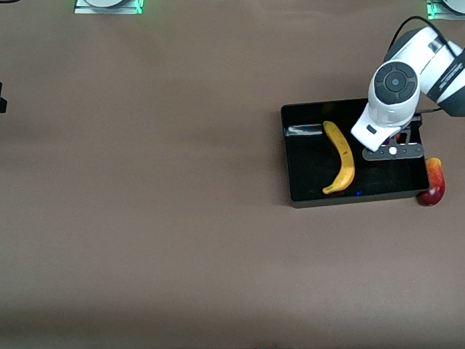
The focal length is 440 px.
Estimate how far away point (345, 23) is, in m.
1.245
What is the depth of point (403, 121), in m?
0.804
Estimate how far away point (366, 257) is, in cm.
103.7
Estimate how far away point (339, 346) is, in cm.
97.1
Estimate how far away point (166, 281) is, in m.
1.016
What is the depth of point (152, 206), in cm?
107.9
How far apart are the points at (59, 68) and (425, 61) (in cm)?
98.3
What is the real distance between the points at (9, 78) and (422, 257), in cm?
118.2
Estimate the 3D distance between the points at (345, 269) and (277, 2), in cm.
76.8
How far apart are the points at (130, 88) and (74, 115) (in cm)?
16.2
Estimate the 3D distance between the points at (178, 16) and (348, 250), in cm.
80.8
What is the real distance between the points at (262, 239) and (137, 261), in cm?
30.0
